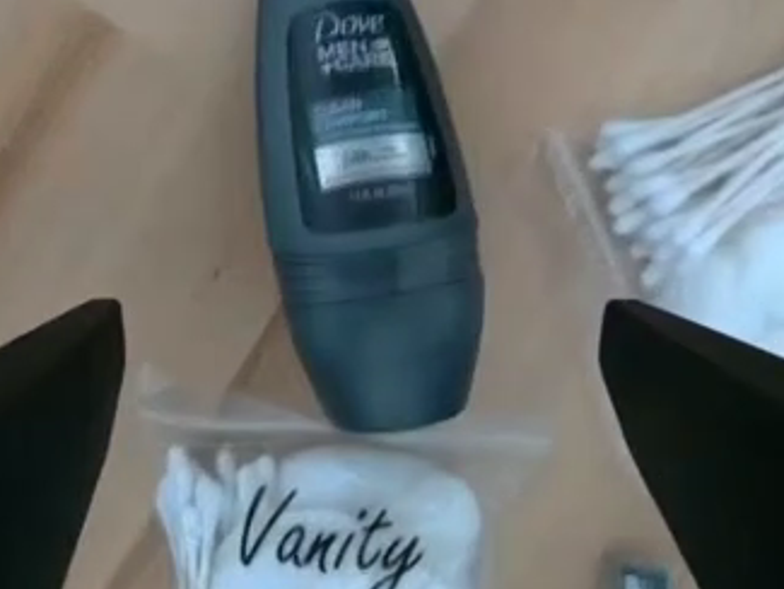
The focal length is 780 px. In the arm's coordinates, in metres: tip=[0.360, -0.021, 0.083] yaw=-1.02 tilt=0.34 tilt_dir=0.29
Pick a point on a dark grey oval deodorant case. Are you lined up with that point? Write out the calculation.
Dark grey oval deodorant case: pixel (365, 184)
Going straight down, the gripper lands at: (325, 294)
Error right in the image ~ 0.009 m
Error up in the image ~ 0.023 m
Image right, in the arm's axes = (cos(yaw), sin(yaw)) = (cos(-1.02), sin(-1.02)) = (0.523, -0.852)
Image up, in the arm's axes = (-sin(yaw), cos(yaw)) = (0.852, 0.523)
Move = error right * image right + error up * image up = 0.009 * (0.523, -0.852) + 0.023 * (0.852, 0.523) = (0.024, 0.004) m
New position = tip + move = (0.360, -0.021) + (0.024, 0.004) = (0.384, -0.017) m
Length of the move = sqrt(0.024**2 + 0.004**2) = 0.024 m
Lined up (within 0.02 m)? 0.024 >= 0.02, so no
